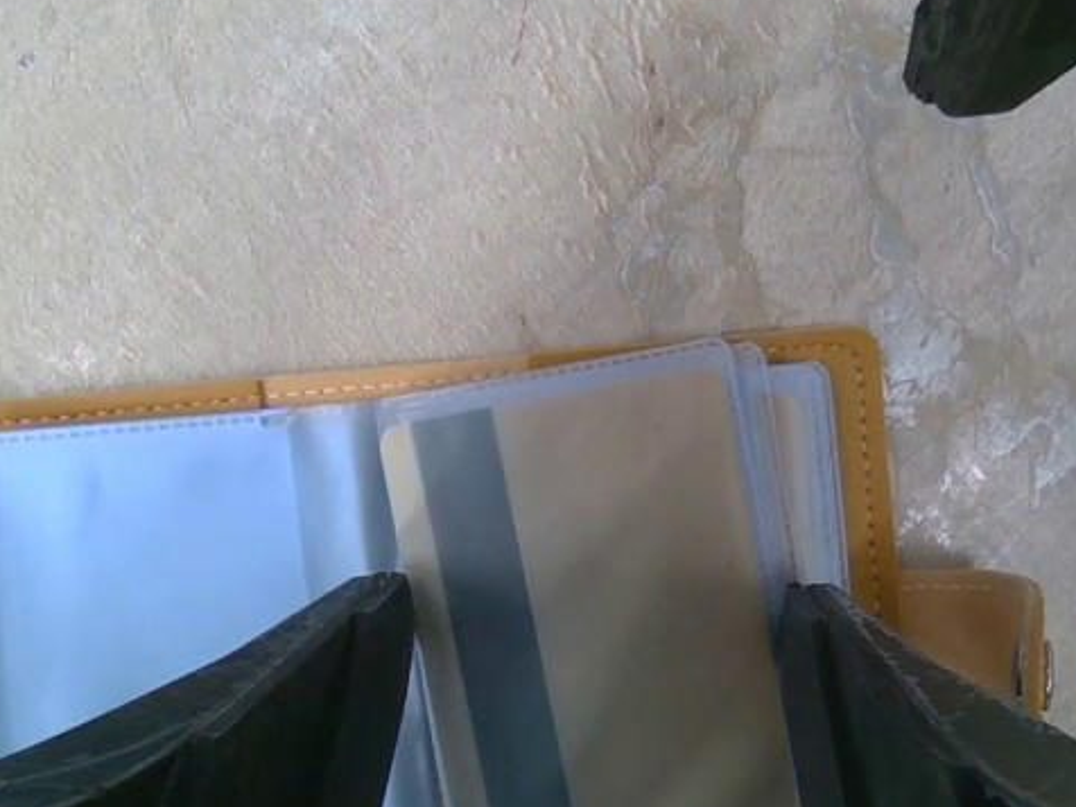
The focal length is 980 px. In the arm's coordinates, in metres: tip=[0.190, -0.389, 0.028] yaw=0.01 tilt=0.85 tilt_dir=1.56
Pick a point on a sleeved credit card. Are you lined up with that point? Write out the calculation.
Sleeved credit card: pixel (645, 661)
Spot straight below the gripper: (595, 596)
Error right in the image ~ 0.008 m
Error up in the image ~ -0.010 m
Image right, in the arm's axes = (cos(yaw), sin(yaw)) = (cos(0.01), sin(0.01)) = (1.000, 0.010)
Image up, in the arm's axes = (-sin(yaw), cos(yaw)) = (-0.010, 1.000)
Move = error right * image right + error up * image up = 0.008 * (1.000, 0.010) + (-0.010) * (-0.010, 1.000) = (0.008, -0.010) m
Target = tip + move = (0.190, -0.389) + (0.008, -0.010) = (0.198, -0.399) m
Length of the move = sqrt(0.008**2 + (-0.010)**2) = 0.013 m
Lined up (within 0.02 m)? 0.013 < 0.02, so yes
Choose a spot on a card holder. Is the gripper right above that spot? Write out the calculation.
Card holder: pixel (869, 457)
Spot straight below the gripper: (595, 596)
Error right in the image ~ 0.046 m
Error up in the image ~ 0.023 m
Image right, in the arm's axes = (cos(yaw), sin(yaw)) = (cos(0.01), sin(0.01)) = (1.000, 0.010)
Image up, in the arm's axes = (-sin(yaw), cos(yaw)) = (-0.010, 1.000)
Move = error right * image right + error up * image up = 0.046 * (1.000, 0.010) + 0.023 * (-0.010, 1.000) = (0.046, 0.023) m
Target = tip + move = (0.190, -0.389) + (0.046, 0.023) = (0.236, -0.366) m
Length of the move = sqrt(0.046**2 + 0.023**2) = 0.051 m
Lined up (within 0.02 m)? 0.051 >= 0.02, so no
